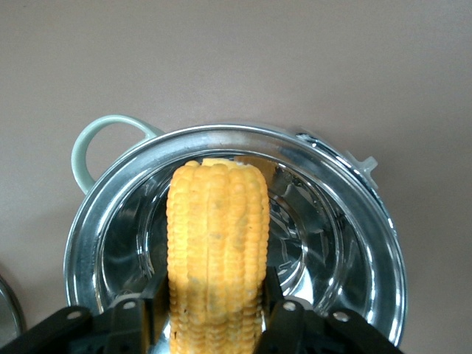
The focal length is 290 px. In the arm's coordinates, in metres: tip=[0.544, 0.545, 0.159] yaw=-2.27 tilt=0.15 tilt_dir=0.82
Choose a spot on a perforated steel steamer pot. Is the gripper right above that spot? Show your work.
Perforated steel steamer pot: pixel (335, 254)
Going straight down, the gripper lands at: (219, 282)
Error right in the image: about 0.078 m
Error up in the image: about -0.007 m (measured in the arm's xy plane; from this camera angle, the point appears above the landing spot)
Image right, in the arm's axes = (cos(yaw), sin(yaw)) = (cos(-2.27), sin(-2.27)) = (-0.644, -0.765)
Image up, in the arm's axes = (-sin(yaw), cos(yaw)) = (0.765, -0.644)
Move = error right * image right + error up * image up = 0.078 * (-0.644, -0.765) + (-0.007) * (0.765, -0.644) = (-0.056, -0.055) m
Target = tip + move = (0.544, 0.545) + (-0.056, -0.055) = (0.488, 0.490) m
Length of the move = sqrt((-0.056)^2 + (-0.055)^2) = 0.078 m
Lined up (within 0.02 m)? 0.078 >= 0.02, so no
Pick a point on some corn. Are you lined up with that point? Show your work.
Corn: pixel (218, 198)
Going straight down, the gripper lands at: (219, 282)
Error right in the image: about 0.006 m
Error up in the image: about 0.053 m
Image right, in the arm's axes = (cos(yaw), sin(yaw)) = (cos(-2.27), sin(-2.27)) = (-0.644, -0.765)
Image up, in the arm's axes = (-sin(yaw), cos(yaw)) = (0.765, -0.644)
Move = error right * image right + error up * image up = 0.006 * (-0.644, -0.765) + 0.053 * (0.765, -0.644) = (0.037, -0.039) m
Target = tip + move = (0.544, 0.545) + (0.037, -0.039) = (0.581, 0.506) m
Length of the move = sqrt(0.037^2 + (-0.039)^2) = 0.054 m
Lined up (within 0.02 m)? 0.054 >= 0.02, so no
